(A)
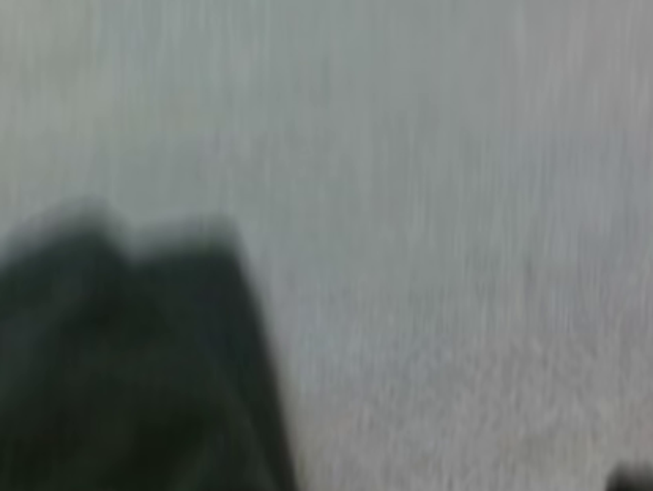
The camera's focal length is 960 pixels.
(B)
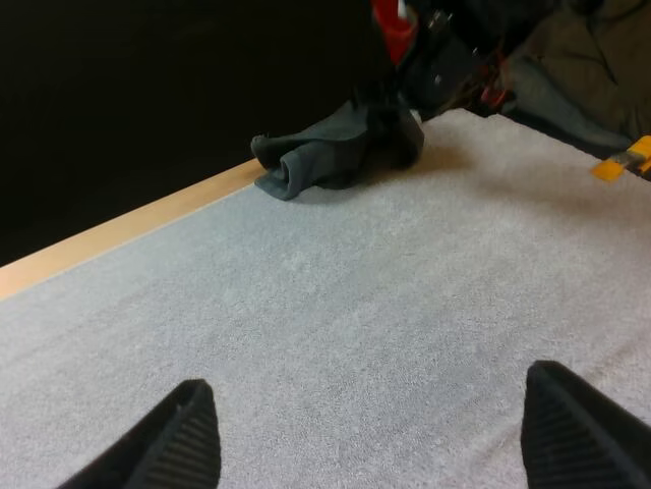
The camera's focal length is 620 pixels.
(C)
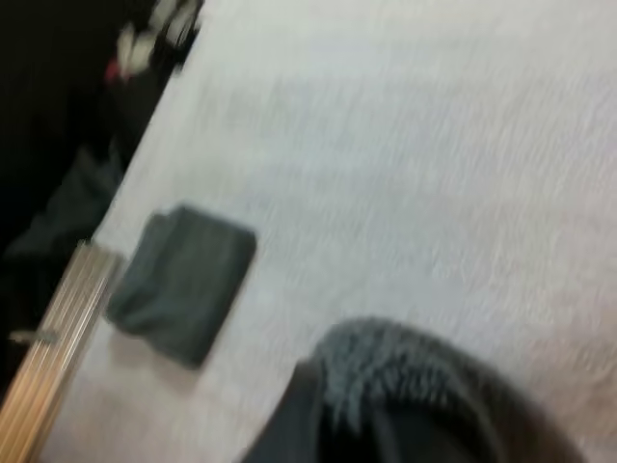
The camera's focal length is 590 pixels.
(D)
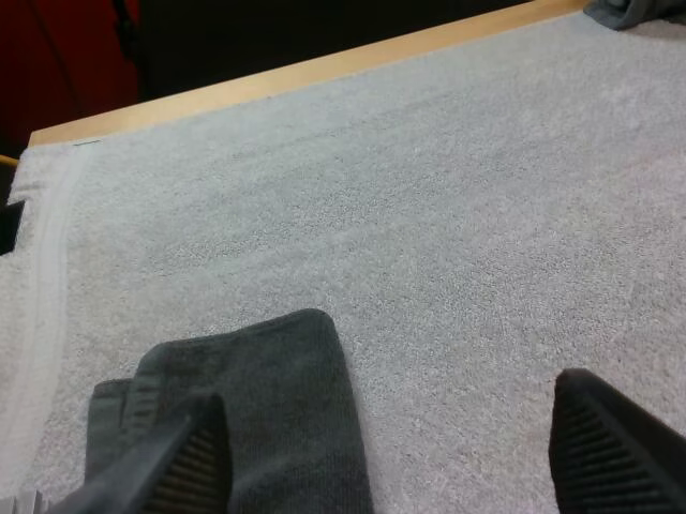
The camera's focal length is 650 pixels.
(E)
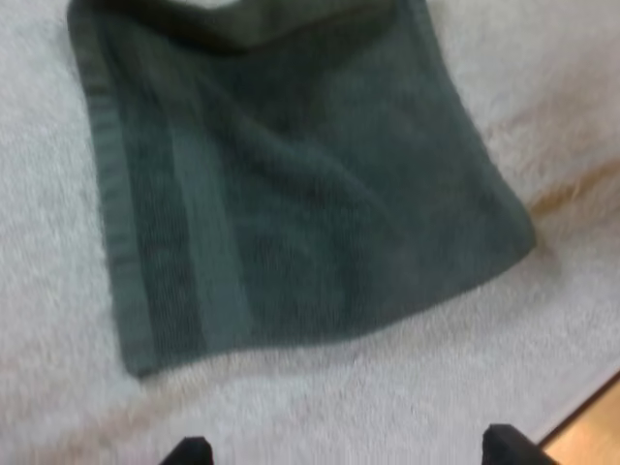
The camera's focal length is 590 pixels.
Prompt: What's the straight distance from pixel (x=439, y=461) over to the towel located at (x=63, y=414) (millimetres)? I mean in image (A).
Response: 138

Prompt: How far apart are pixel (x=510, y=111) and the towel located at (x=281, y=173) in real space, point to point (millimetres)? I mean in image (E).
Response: 195

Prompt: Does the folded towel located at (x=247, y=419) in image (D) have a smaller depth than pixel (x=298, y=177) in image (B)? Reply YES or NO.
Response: YES

